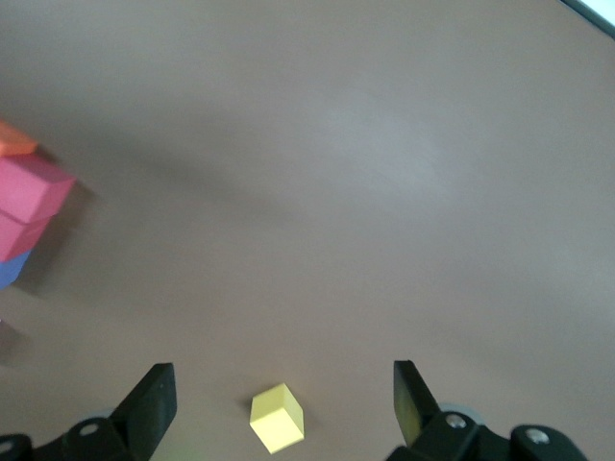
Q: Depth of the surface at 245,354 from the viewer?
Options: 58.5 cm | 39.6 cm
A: 58.5 cm
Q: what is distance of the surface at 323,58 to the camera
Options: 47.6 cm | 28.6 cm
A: 47.6 cm
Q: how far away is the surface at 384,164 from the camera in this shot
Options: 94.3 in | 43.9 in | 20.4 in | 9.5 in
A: 20.4 in
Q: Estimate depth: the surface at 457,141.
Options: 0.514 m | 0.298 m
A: 0.514 m
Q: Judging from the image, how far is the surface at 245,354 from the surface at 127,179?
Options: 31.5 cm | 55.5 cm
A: 31.5 cm
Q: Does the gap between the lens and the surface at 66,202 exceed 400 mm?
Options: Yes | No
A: Yes
